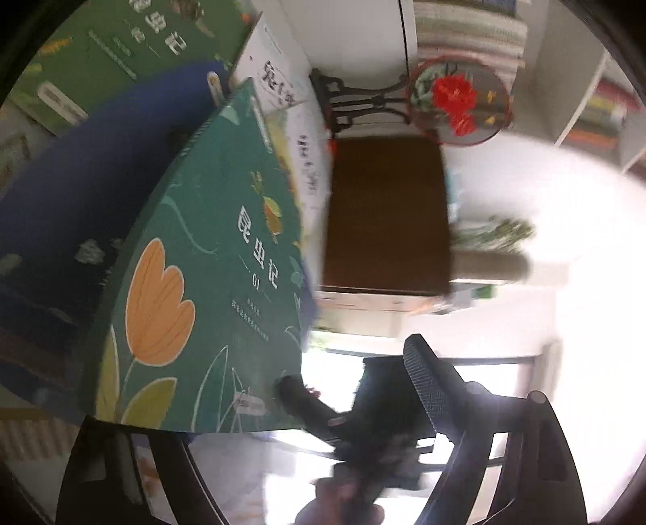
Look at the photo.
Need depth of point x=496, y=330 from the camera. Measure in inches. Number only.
54.7
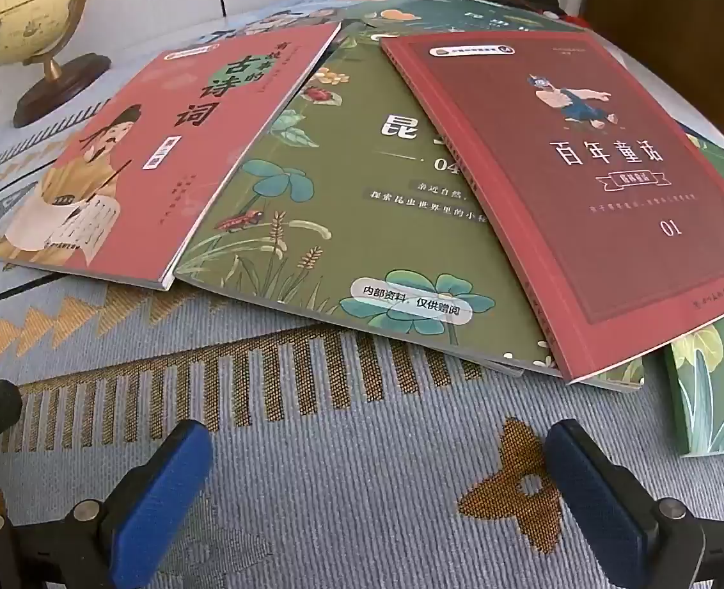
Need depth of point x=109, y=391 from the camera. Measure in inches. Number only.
4.6
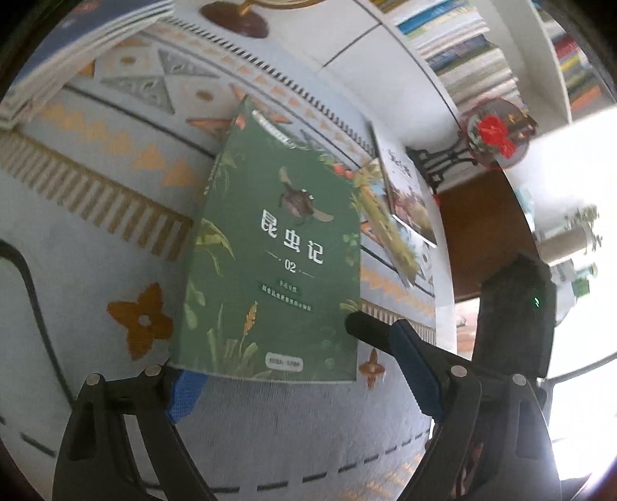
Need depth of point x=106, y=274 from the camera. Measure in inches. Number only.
3.6
